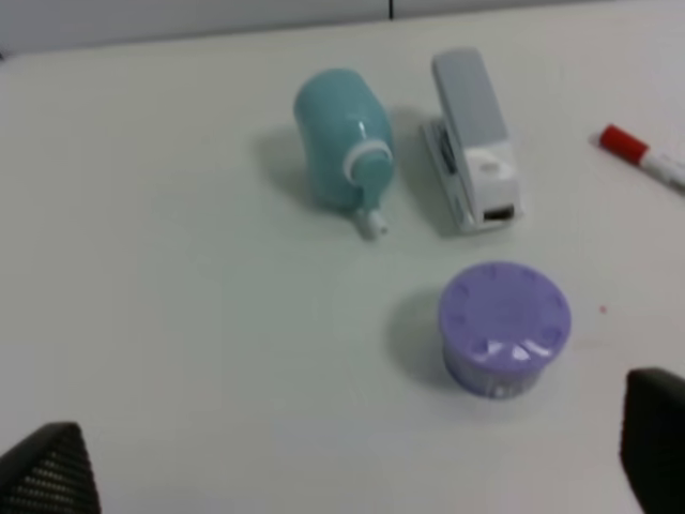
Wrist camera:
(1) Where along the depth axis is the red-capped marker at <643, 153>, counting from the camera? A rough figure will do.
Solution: Roughly 0.51 metres from the viewpoint.
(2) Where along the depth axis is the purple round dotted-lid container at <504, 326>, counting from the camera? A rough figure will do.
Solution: Roughly 0.37 metres from the viewpoint.
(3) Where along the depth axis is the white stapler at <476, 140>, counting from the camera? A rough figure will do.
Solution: Roughly 0.45 metres from the viewpoint.
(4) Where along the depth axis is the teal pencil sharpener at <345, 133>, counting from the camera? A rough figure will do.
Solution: Roughly 0.44 metres from the viewpoint.
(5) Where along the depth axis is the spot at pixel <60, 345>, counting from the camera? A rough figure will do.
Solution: Roughly 0.45 metres from the viewpoint.
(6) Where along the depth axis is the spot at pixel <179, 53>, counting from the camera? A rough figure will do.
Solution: Roughly 0.66 metres from the viewpoint.
